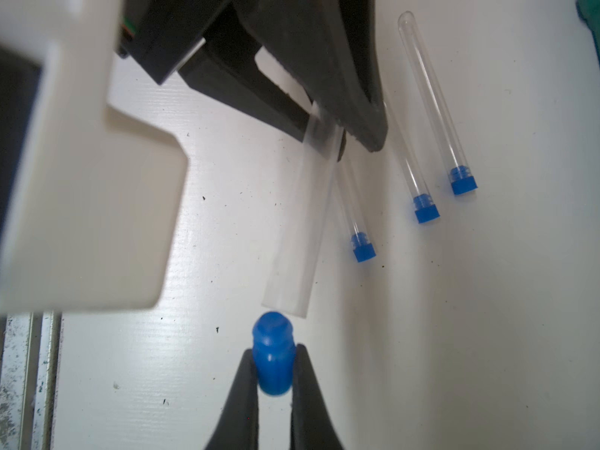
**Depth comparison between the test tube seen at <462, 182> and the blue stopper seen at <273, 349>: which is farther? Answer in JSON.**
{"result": "test tube"}

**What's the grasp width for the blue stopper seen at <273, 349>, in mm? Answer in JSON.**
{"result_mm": 15}

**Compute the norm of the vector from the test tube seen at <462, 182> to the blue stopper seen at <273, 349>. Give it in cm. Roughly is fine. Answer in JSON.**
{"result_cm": 21}

